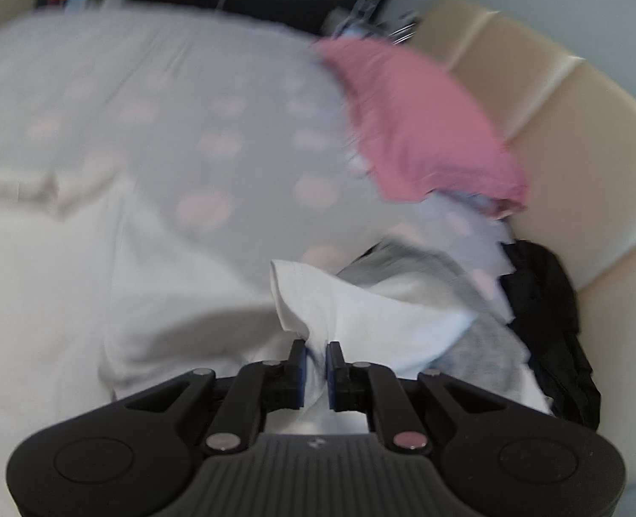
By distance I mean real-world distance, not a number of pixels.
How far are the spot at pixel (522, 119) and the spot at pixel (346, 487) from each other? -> 95.0 cm
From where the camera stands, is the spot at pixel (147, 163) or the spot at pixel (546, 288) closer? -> the spot at pixel (147, 163)
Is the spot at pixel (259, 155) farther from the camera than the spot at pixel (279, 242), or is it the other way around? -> the spot at pixel (259, 155)
